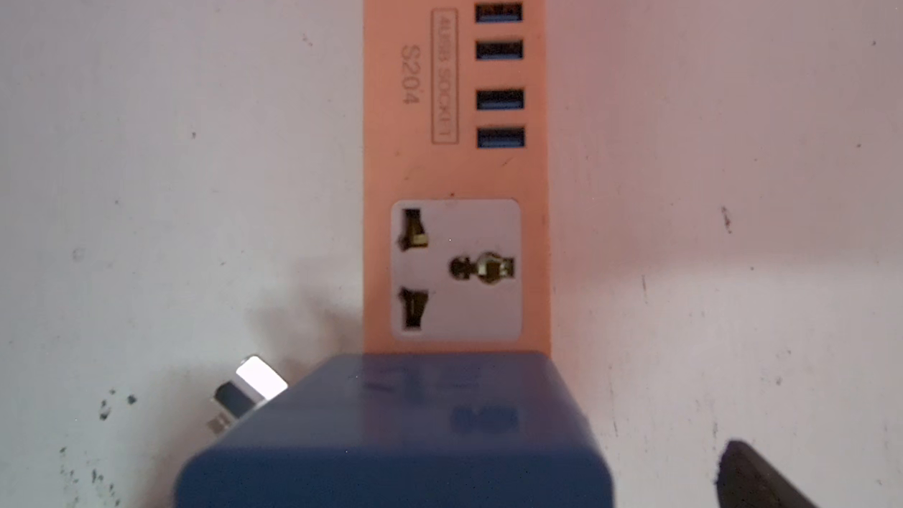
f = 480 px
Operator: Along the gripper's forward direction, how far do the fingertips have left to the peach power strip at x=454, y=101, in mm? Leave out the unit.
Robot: 53
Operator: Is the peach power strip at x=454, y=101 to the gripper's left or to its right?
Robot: left
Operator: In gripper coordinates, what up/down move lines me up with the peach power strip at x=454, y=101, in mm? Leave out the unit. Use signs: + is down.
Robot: -54
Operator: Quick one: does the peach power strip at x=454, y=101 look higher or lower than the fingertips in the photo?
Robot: higher
